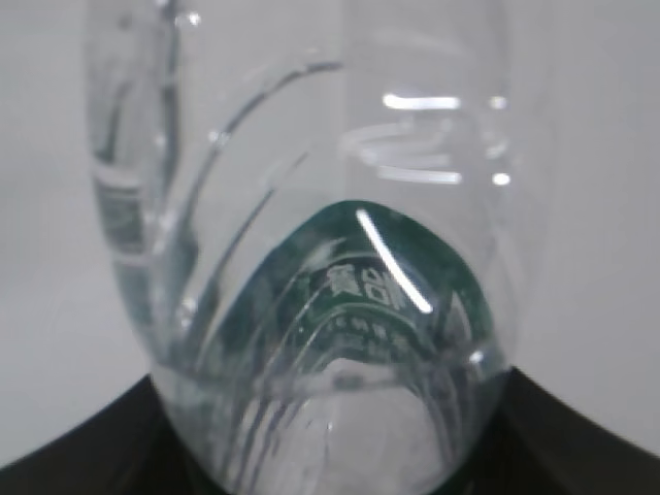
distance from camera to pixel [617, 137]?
30.1 centimetres.
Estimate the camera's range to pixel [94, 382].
31.6 centimetres.
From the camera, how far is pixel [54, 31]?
30.6 centimetres.
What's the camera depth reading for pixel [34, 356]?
30.9 centimetres.
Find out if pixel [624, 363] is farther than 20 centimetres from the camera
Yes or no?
Yes.
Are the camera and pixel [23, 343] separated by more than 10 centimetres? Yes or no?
Yes.
